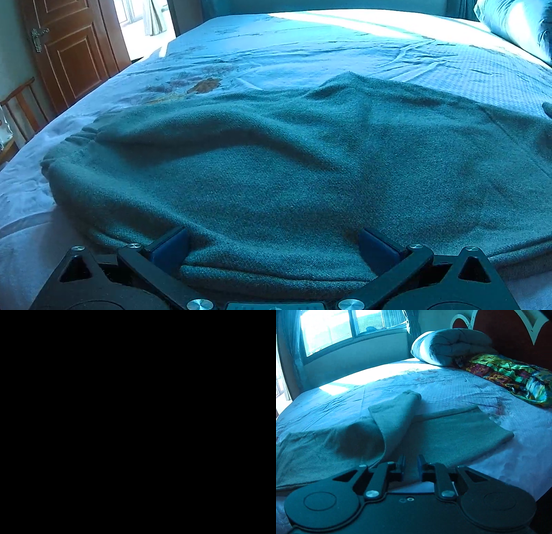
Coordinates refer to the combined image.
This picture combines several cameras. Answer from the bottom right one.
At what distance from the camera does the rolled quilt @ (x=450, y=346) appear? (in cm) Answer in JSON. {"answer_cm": 65}
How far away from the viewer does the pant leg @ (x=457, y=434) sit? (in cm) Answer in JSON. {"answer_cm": 23}
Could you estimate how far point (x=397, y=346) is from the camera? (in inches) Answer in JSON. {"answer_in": 60}
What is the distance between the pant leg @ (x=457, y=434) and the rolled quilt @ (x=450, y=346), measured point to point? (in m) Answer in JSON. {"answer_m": 0.69}
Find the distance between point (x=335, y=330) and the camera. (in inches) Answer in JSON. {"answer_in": 49}
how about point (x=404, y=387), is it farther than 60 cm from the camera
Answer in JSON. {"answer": false}
